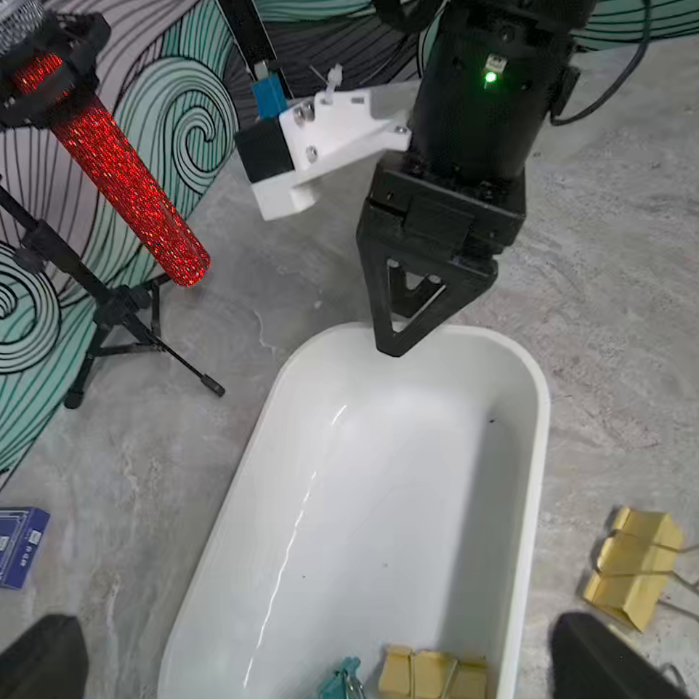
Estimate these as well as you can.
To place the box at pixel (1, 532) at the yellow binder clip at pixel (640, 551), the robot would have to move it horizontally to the right in the image.
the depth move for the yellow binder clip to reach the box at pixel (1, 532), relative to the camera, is farther
